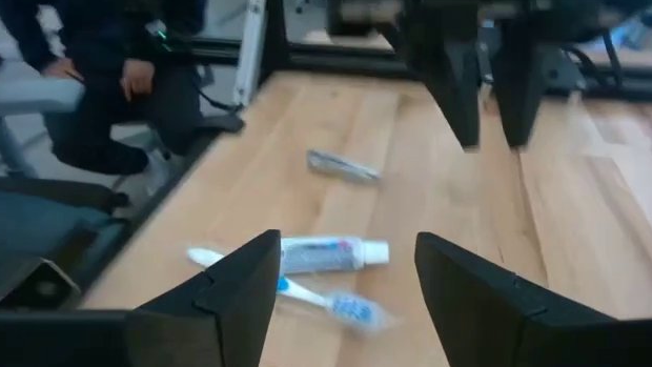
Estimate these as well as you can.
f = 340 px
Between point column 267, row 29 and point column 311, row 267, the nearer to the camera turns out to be point column 311, row 267.
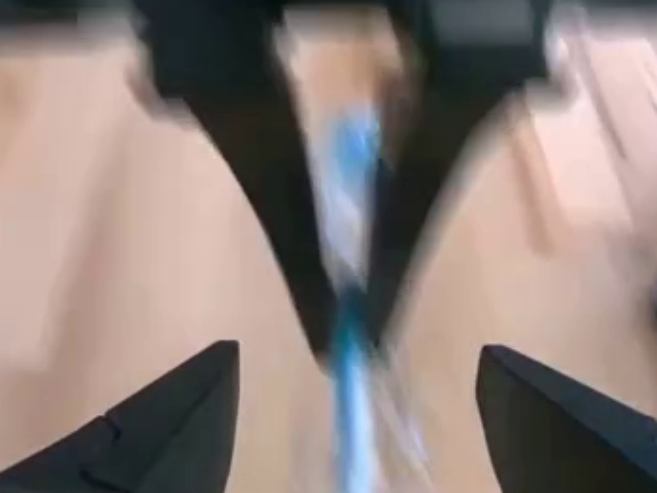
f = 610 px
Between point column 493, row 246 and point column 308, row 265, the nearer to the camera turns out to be point column 308, row 265.
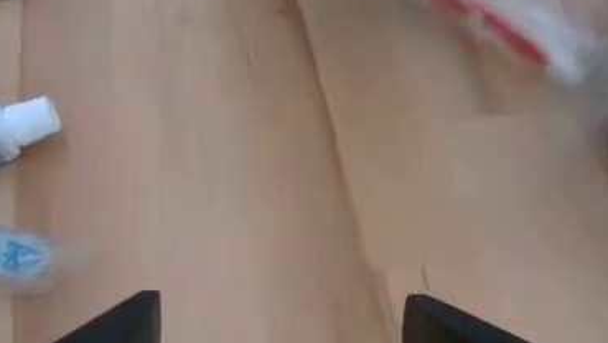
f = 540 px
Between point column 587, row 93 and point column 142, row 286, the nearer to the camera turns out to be point column 142, row 286.
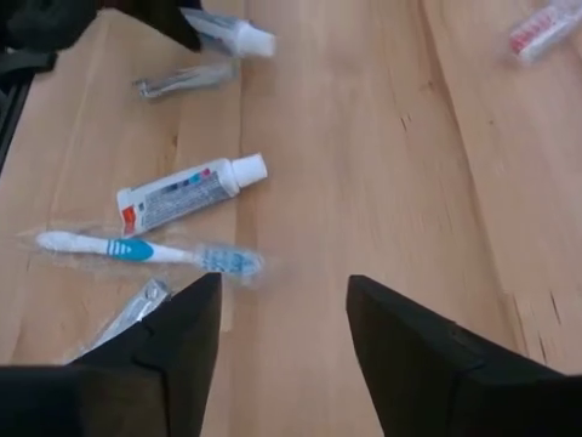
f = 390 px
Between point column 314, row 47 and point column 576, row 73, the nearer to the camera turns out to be point column 576, row 73.
